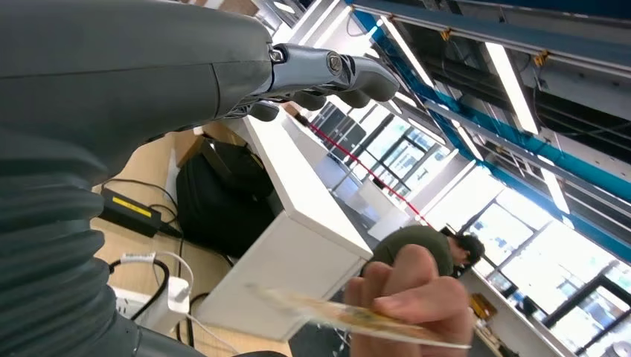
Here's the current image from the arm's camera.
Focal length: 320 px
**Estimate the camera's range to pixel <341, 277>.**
22.7 inches.

